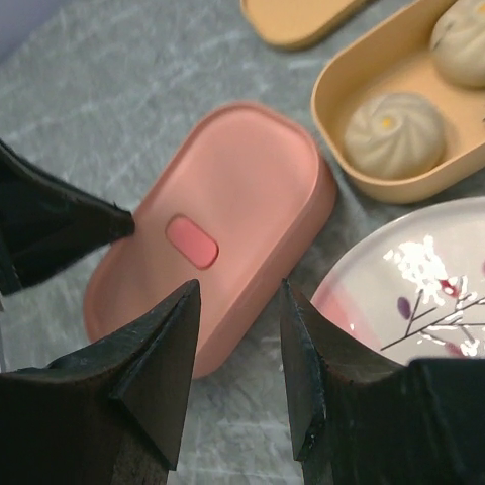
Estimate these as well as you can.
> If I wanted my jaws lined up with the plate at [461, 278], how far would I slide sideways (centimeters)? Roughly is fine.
12 centimeters to the right
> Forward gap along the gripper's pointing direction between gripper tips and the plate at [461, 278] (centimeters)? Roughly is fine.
4 centimeters
